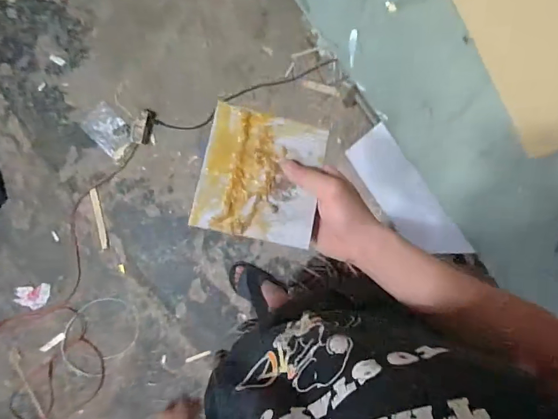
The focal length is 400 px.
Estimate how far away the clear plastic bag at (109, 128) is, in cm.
137.0
